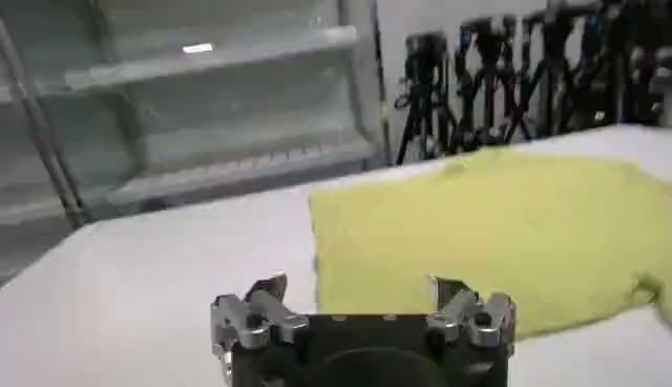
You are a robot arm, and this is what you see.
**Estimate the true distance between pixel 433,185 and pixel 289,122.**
99.5 centimeters

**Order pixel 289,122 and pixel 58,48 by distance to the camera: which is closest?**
pixel 58,48

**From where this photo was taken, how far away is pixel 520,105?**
149.8 centimeters

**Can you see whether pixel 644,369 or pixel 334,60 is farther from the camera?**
pixel 334,60

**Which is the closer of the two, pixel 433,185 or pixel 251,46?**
pixel 433,185

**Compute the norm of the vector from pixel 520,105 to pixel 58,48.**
172.0 centimeters

